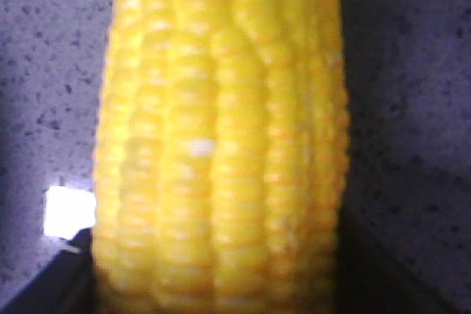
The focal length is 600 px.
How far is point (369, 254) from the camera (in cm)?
9.6
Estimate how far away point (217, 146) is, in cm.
9.4
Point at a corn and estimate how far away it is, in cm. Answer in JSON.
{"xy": [220, 146], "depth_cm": 9.4}
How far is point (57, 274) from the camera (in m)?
0.093
